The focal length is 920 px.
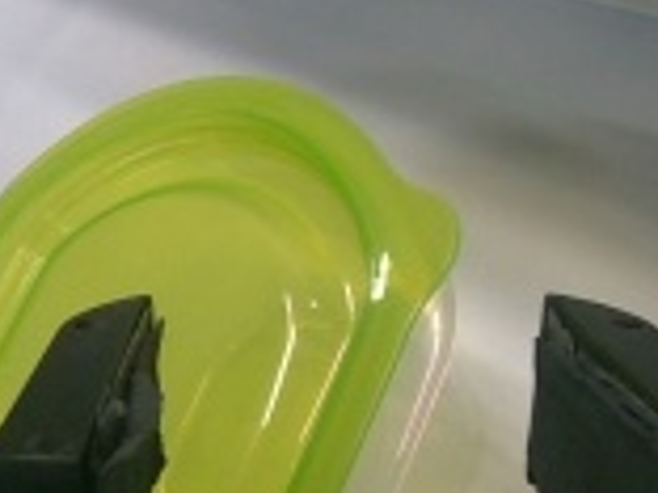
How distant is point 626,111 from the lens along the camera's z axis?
18.7cm

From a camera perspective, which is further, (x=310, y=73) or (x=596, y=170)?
(x=310, y=73)

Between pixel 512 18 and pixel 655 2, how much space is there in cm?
3.7

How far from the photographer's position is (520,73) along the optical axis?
0.21m

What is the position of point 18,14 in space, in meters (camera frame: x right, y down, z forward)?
(-0.118, -0.088, 0.349)

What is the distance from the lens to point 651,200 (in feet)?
0.57

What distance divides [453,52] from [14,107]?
6.73 inches

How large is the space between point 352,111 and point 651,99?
7.1cm

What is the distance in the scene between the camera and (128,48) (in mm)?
296

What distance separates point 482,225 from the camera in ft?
0.63

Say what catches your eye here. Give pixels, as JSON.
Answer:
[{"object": "green bowl", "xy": [191, 360]}]

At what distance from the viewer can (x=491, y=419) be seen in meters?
0.17

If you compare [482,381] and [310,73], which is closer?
[482,381]

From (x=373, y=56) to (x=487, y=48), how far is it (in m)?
0.03

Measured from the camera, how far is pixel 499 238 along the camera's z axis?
18.8cm

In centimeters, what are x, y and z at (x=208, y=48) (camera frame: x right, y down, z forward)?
(-3.6, -5.8, 27.2)

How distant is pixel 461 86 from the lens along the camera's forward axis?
213mm
